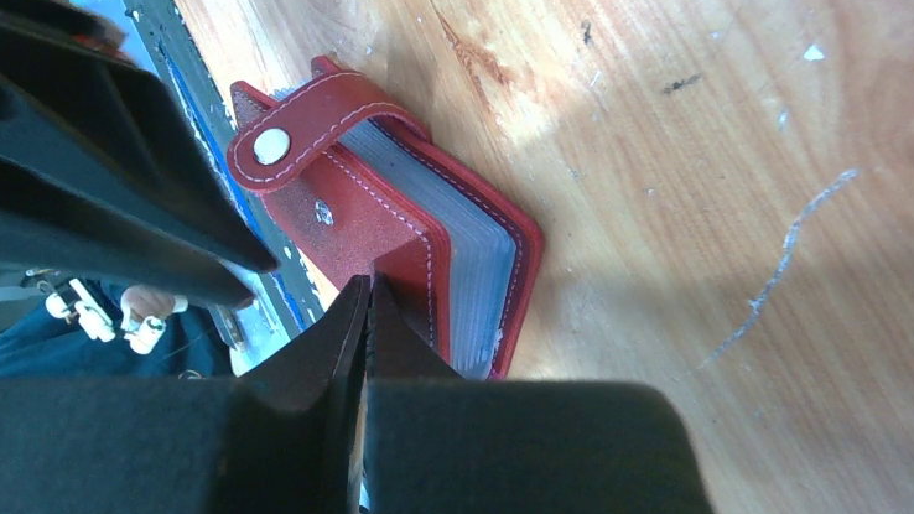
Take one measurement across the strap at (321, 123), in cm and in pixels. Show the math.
Real size: about 4.2 cm
Edges: (227, 154), (392, 100)
Size in pixels = sqrt((392 - 227)^2 + (154 - 100)^2) = 174 px
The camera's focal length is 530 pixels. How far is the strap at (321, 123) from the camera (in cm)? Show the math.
Depth = focal length * real size / size in pixels = 530 * 4.2 / 174 = 12.8 cm
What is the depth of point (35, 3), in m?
0.15
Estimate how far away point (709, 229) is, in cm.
8.6
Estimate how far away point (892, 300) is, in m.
0.07
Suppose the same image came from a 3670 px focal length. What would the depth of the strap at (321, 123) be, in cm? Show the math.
Depth = focal length * real size / size in pixels = 3670 * 4.2 / 174 = 88.6 cm
